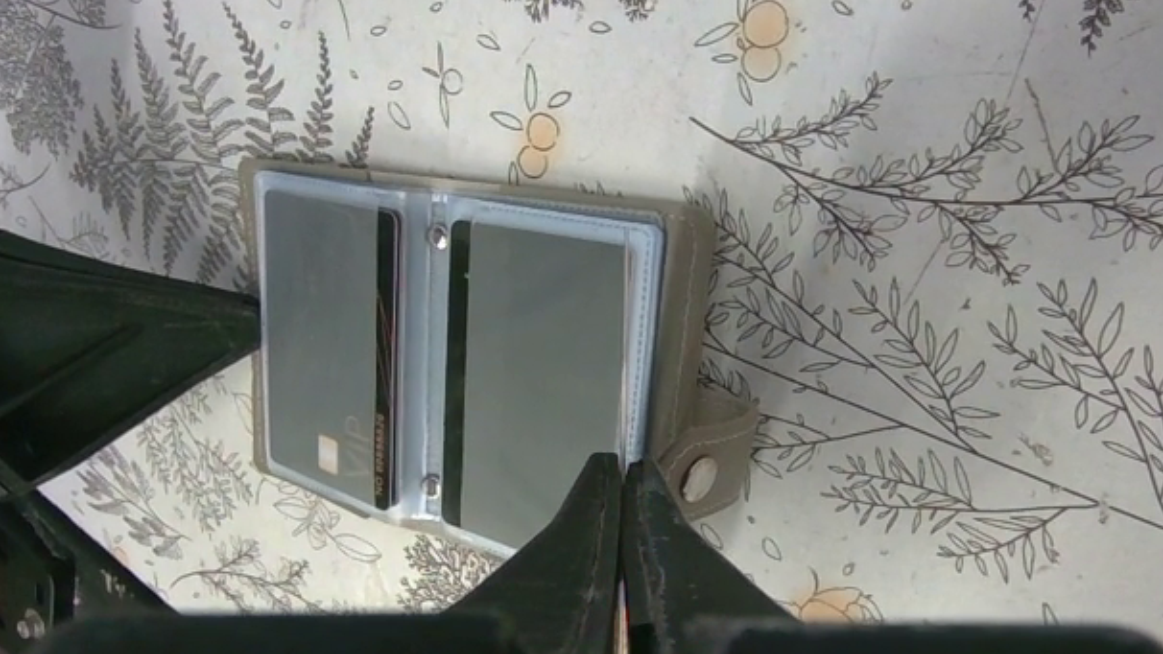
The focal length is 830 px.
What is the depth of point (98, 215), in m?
0.305
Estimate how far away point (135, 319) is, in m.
0.233
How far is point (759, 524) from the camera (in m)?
0.198
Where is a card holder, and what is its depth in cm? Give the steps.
Pixel: (482, 311)
Edges: (471, 540), (509, 188)
Span in the image = √((509 − 471)² + (540 − 188)²) = 354 px
Actual span ≈ 9.6 cm
Distance from the camera = focal length × actual span / span in the image = 830 × 9.6 / 354 = 22.5 cm
